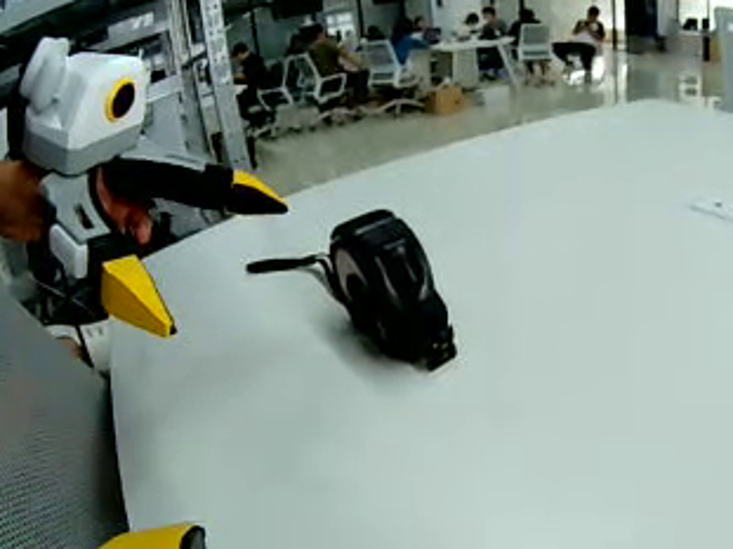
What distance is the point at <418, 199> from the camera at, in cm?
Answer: 59
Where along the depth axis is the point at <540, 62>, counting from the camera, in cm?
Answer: 477
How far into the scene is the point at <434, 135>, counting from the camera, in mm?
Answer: 3856
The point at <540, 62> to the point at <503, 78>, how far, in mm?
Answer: 450
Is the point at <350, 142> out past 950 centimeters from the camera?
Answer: no
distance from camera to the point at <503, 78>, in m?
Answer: 4.96
